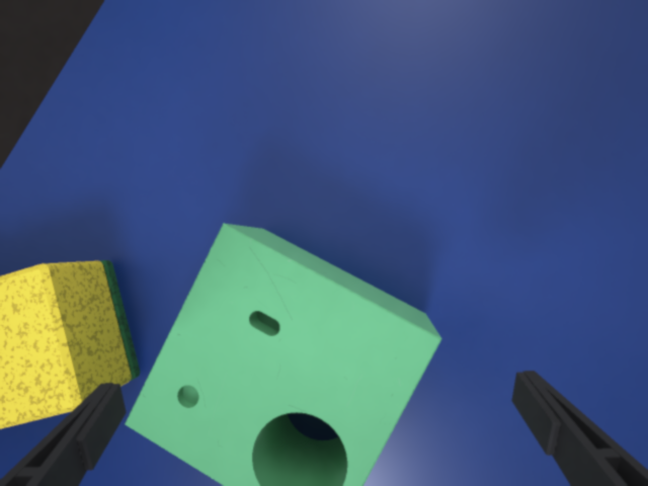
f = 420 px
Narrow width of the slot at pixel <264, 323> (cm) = 0.6
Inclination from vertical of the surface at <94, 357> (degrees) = 0
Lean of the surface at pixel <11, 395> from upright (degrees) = 90
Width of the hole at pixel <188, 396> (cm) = 0.8
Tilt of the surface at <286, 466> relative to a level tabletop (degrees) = 90
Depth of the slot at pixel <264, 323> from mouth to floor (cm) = 0.9
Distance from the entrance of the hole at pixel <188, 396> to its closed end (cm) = 0.4
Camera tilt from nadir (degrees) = 8
